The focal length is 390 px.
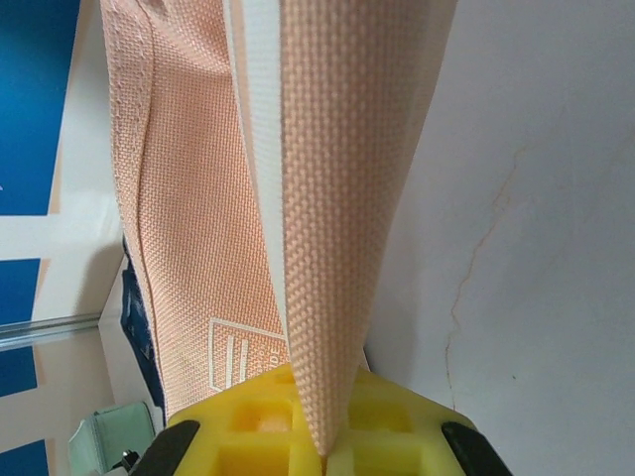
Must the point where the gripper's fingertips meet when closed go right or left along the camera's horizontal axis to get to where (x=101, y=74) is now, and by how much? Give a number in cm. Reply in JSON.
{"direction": "left", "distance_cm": 27.5}

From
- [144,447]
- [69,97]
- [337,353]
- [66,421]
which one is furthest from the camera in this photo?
[66,421]

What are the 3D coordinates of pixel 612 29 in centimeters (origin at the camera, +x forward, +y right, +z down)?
(18.1, 13.9, -9.8)

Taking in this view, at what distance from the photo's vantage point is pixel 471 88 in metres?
0.232

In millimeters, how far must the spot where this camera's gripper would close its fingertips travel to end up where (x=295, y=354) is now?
32

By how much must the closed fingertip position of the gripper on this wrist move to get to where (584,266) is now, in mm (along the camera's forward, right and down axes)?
(99, 133, -20)

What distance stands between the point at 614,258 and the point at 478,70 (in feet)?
0.414

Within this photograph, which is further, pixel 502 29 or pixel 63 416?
pixel 63 416

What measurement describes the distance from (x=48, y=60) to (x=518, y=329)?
556 mm

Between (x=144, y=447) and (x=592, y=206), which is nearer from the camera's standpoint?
(x=592, y=206)

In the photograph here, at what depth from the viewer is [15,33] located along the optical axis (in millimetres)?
420

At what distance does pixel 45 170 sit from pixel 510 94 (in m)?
0.622

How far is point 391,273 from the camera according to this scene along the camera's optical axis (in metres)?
0.283

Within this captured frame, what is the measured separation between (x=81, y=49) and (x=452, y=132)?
0.451 m

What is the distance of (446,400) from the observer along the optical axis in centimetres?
25.4

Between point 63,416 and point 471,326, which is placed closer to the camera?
point 471,326

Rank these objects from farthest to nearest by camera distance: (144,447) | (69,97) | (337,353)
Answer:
(144,447)
(69,97)
(337,353)

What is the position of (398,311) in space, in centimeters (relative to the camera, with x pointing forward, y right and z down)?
(28.0, 5.9, 5.3)

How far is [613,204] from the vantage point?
0.600ft

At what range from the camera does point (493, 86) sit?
0.222 metres

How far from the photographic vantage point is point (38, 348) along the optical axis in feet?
2.859

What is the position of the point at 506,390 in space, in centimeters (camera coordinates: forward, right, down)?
(22.4, 11.1, 8.8)

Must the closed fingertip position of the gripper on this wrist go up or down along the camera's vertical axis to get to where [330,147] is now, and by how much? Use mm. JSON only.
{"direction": "up", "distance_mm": 46}

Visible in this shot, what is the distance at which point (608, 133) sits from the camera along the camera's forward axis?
18.3 centimetres

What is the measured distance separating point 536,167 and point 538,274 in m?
0.058

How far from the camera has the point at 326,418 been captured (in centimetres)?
6.3

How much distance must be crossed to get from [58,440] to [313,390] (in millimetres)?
977
